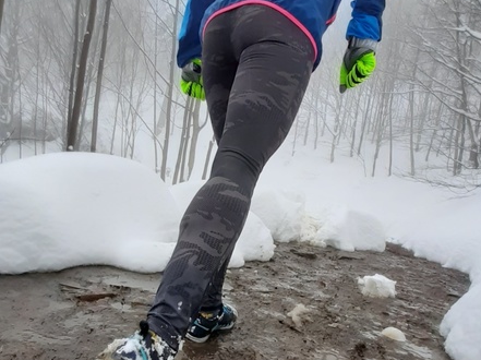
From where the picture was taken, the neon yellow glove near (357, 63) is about 1.45 m away.
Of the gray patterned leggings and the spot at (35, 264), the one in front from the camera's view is the gray patterned leggings.
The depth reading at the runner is 1.17 m.
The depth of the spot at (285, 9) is 1.20 m.
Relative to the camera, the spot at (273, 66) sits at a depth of 1.18 m.
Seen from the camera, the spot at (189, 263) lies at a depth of 1.06 m.
